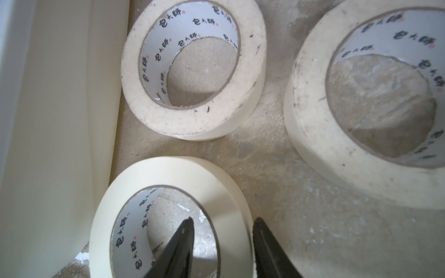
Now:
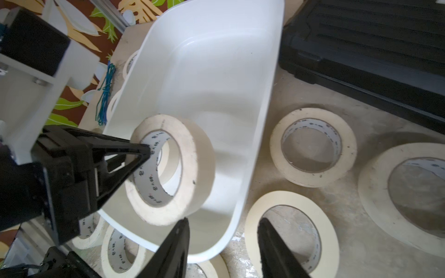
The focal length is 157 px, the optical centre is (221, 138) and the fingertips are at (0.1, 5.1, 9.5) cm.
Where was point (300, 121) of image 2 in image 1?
[172, 17]
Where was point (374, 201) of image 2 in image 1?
[305, 130]
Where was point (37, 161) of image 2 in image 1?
out of view
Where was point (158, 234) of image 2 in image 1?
out of view
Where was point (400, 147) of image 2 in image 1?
[341, 7]
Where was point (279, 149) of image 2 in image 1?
[136, 79]
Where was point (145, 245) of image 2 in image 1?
out of view
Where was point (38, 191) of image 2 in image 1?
out of view
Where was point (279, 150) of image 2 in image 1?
[135, 81]
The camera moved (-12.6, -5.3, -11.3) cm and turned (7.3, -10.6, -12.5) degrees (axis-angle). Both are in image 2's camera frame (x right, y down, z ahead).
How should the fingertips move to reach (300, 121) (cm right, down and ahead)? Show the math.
Same point in image 1: (172, 17)
Lens distortion: small
With the camera's turn undone = (172, 17) rotated by (-7.3, 10.6, 12.5) degrees = (227, 45)
Parallax in y = 45 - 121 = -76 px
Pixels from centre = 45 - 138 = -93 px
Depth = (focal length * move down - pixels from centre * move ahead) / parallax = (157 * (-5.3) - (-93) * (-11.3)) / (-76) = (-832.1 - 1050.9) / (-76) = -1883 / (-76) = 24.8 cm
Right of the camera ~ 12.7 cm
Down from the camera ~ -2.5 cm
Offset = (right, down, depth) - fingertips = (12.7, -2.5, 24.8) - (0.1, 5.1, 9.5) = (12.6, -7.6, 15.3) cm
Is that point where the fingertips would close? no
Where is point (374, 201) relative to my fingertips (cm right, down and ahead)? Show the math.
Same point in image 1: (305, 130)
Lens distortion: small
With the camera's turn undone = (305, 130) rotated by (-7.3, 10.6, 12.5) degrees = (345, 175)
Parallax in x = 345 - 374 = -29 px
Pixels from centre = 345 - 221 = 124 px
Depth = (focal length * move right - pixels from centre * move ahead) / parallax = (157 * (-12.6) - 124 * (-11.3)) / (-29) = (-1978.2 - (-1401.2)) / (-29) = -577 / (-29) = 19.9 cm
Right of the camera ~ 19.5 cm
Down from the camera ~ 7.5 cm
Offset = (right, down, depth) - fingertips = (19.5, 7.5, 19.9) - (0.1, 5.1, 9.5) = (19.4, 2.4, 10.4) cm
Is that point where the fingertips would close? no
